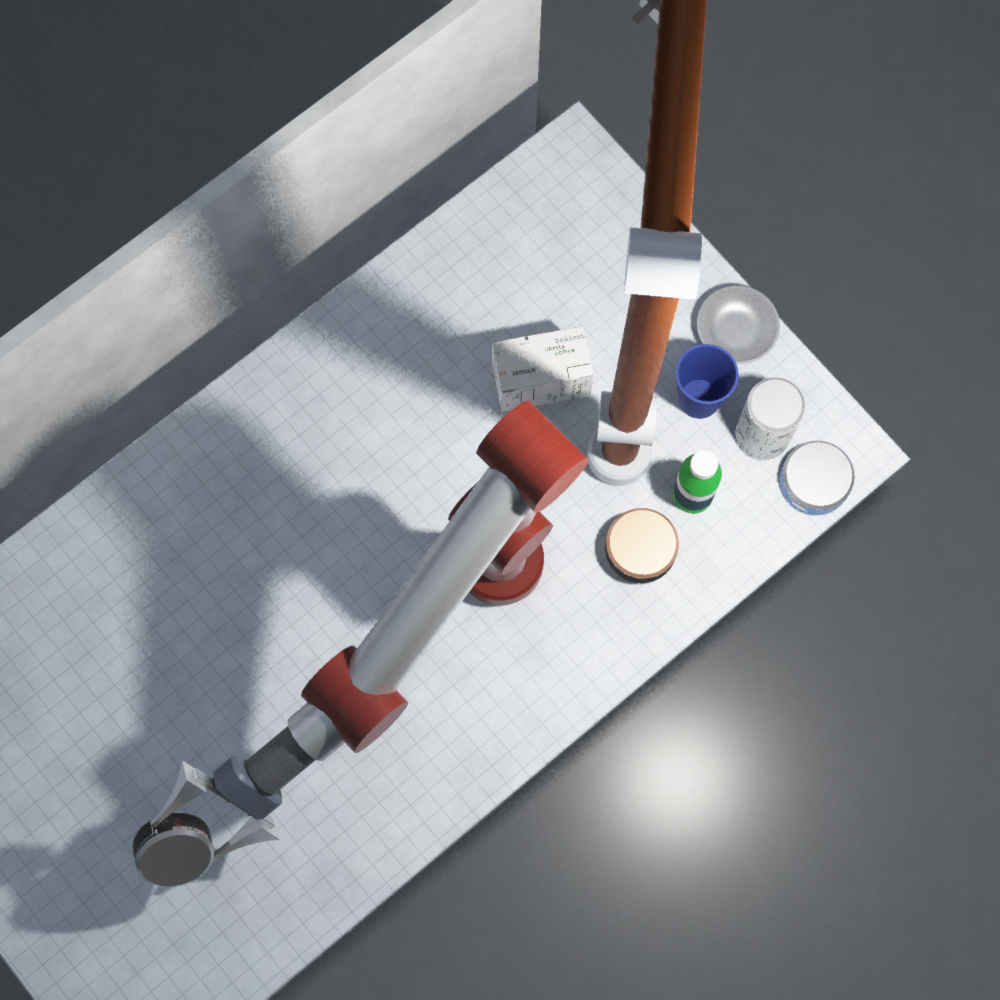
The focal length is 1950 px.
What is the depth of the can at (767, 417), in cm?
222.9
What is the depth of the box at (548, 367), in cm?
227.5
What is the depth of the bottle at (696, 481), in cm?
223.5
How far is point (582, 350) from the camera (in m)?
2.289
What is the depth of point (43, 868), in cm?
220.9
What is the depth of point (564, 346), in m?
2.290
